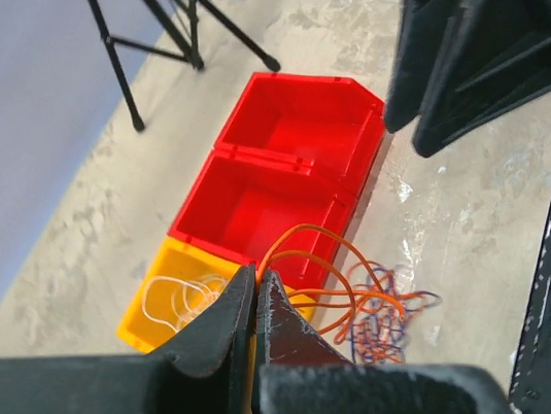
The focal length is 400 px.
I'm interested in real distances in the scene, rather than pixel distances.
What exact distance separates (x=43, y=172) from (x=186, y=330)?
2.404 feet

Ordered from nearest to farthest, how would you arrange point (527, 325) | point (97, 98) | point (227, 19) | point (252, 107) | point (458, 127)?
point (458, 127)
point (527, 325)
point (252, 107)
point (227, 19)
point (97, 98)

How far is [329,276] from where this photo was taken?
17.44 inches

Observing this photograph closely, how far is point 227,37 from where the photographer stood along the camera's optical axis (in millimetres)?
713

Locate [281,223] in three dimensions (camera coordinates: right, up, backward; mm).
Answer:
(8, -21, -500)

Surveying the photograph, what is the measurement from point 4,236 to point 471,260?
2.312 ft

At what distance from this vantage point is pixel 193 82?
69.6 cm

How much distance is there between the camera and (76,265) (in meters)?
0.61

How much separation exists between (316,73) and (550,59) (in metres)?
0.42

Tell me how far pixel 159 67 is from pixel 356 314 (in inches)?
23.27

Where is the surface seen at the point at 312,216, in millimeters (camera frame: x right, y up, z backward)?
(44, -12, -481)

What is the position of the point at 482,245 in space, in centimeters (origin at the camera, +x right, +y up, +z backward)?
(20.8, -3.9, -39.8)

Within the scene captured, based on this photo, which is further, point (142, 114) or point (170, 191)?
point (142, 114)

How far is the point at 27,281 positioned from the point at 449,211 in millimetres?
635

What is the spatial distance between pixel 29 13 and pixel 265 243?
1.779ft

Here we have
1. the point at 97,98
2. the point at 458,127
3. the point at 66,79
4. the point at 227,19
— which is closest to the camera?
the point at 458,127

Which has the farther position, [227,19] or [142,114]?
[142,114]

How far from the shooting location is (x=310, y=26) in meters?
0.64

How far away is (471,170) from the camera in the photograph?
0.44 meters

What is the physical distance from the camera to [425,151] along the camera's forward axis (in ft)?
0.70

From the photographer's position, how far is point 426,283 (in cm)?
40.4

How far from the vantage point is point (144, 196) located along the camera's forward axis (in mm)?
621

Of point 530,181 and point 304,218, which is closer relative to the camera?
point 530,181
